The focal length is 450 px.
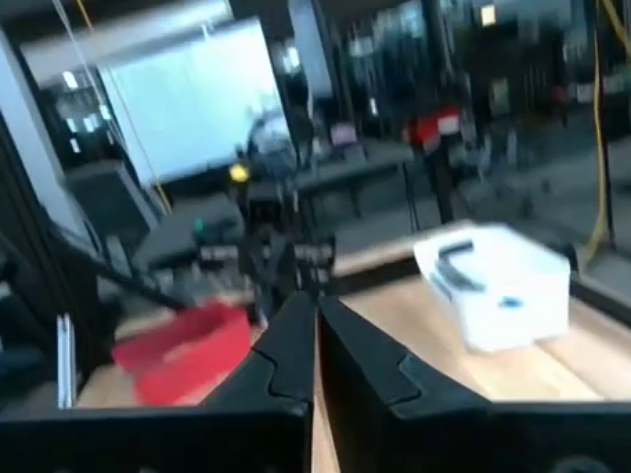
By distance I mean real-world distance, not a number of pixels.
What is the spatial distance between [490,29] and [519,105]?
5.077 ft

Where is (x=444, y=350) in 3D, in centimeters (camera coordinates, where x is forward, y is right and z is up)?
(58.1, 16.2, -14.5)

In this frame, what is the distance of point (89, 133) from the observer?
3.26 meters

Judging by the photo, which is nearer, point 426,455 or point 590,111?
point 426,455

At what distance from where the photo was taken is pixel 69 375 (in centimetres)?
68.0

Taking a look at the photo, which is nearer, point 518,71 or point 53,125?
point 518,71

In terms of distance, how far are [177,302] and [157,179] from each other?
2.77 m

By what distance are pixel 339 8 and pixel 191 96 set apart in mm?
1277

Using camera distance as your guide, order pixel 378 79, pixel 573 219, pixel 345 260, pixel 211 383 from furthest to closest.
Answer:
1. pixel 378 79
2. pixel 573 219
3. pixel 345 260
4. pixel 211 383

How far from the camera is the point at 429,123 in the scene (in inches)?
106.92

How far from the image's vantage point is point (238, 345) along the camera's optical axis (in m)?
0.66

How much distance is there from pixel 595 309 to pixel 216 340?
19.60 inches

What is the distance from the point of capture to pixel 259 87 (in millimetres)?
3182

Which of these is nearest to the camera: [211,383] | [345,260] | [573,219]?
[211,383]

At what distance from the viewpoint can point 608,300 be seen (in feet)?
1.88

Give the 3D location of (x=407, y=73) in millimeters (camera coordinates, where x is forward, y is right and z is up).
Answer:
(3538, 706, 1268)

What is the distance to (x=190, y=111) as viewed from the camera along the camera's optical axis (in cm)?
317.0

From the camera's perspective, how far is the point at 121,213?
2187mm

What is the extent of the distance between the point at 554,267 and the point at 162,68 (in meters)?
3.09

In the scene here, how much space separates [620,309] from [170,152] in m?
3.13

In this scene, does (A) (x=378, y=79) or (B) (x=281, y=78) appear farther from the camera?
(A) (x=378, y=79)

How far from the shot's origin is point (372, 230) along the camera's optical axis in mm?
3801

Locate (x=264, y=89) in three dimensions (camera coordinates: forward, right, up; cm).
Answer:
(319.1, -37.1, 106.1)
